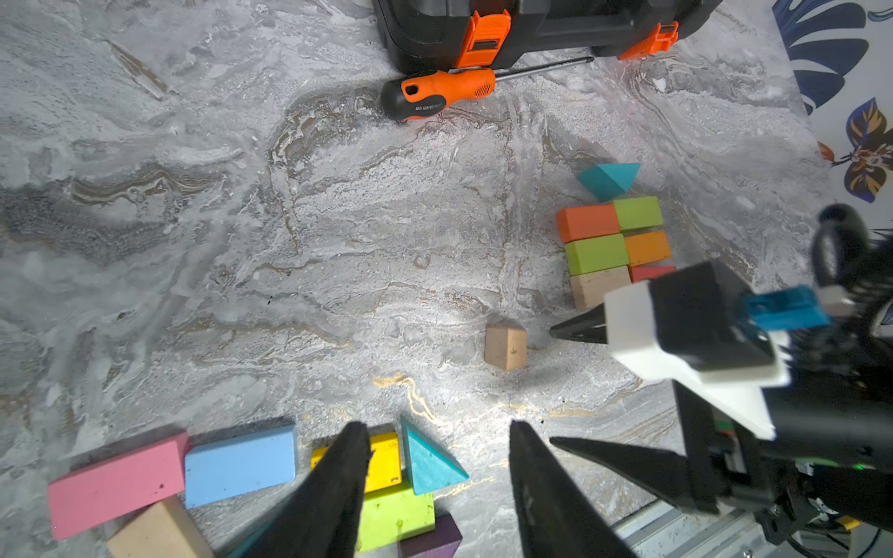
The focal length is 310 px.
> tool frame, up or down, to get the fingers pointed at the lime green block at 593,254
down
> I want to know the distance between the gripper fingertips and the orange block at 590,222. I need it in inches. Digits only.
10.6
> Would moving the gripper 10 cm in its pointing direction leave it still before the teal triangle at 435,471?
no
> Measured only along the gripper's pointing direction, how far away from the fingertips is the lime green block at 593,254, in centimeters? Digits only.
20.7
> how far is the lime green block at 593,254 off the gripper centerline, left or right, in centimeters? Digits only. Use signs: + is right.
14.7
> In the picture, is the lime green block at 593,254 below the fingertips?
no
